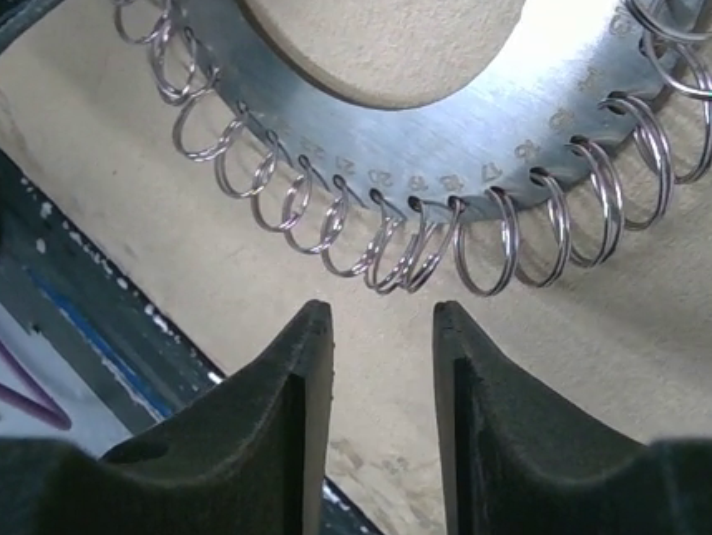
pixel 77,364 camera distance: 0.381 m
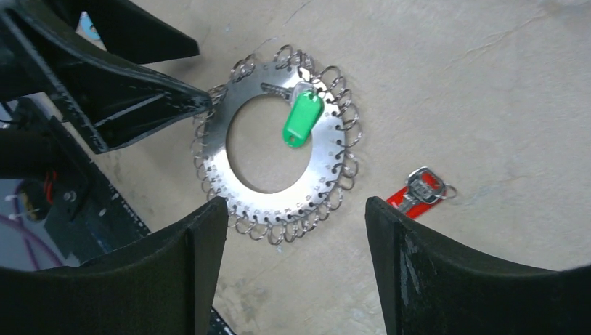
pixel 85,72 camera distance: 0.190 m
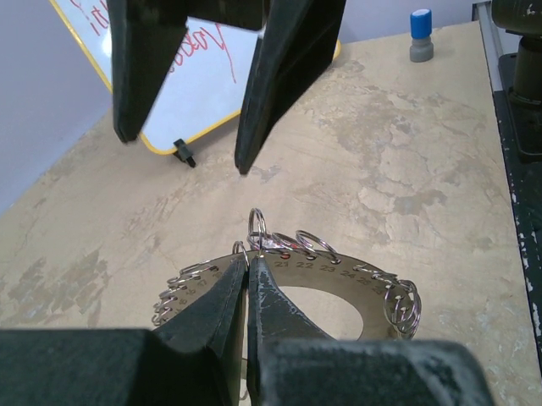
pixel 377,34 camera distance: 0.656 m
